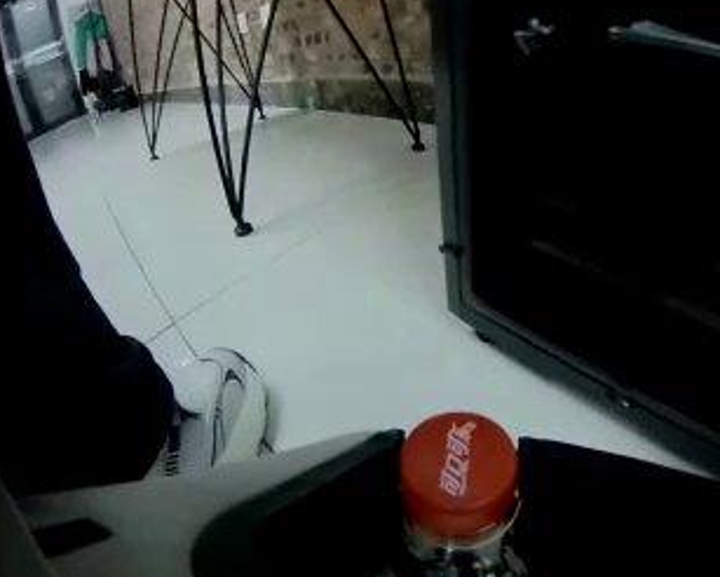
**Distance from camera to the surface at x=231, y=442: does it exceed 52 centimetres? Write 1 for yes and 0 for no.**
0

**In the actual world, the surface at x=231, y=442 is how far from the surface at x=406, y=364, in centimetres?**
16.8 centimetres

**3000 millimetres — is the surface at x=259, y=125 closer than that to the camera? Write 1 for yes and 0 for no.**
1

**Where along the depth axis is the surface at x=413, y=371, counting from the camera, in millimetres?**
333 millimetres

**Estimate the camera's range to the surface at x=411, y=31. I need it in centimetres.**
84.0 centimetres

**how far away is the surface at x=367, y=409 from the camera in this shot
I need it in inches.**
12.4 inches

